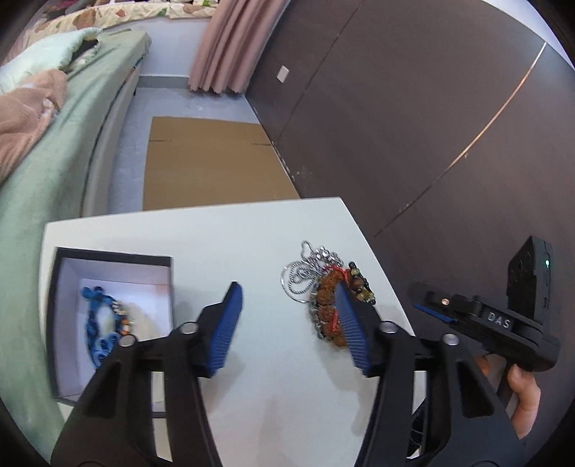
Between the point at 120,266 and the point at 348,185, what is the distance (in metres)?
0.788

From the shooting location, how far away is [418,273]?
1.954ft

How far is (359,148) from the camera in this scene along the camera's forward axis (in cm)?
74.1

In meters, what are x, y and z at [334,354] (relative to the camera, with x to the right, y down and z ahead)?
(0.053, 0.139, 0.218)

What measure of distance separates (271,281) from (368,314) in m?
0.164

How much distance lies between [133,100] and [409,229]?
1.615 meters

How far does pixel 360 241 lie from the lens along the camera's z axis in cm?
33.9

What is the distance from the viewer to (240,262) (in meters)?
0.237

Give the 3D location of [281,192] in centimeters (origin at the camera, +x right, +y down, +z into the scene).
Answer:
(-2.8, -17.7, 101.8)

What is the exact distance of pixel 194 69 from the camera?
1060 millimetres

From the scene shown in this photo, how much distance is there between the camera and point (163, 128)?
0.937 metres

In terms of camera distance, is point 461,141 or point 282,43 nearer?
point 461,141

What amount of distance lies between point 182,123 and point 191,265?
3.704 ft

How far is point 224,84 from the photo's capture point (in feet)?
4.109

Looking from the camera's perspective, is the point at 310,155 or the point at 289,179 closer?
the point at 310,155

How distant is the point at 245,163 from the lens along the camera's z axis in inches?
40.68

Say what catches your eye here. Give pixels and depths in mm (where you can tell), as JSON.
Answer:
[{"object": "blue bracelet", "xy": [99, 323]}, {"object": "white table", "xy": [259, 244], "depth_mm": 260}, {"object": "dark wall panel", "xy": [413, 126], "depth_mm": 551}]

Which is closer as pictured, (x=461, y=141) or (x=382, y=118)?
(x=461, y=141)
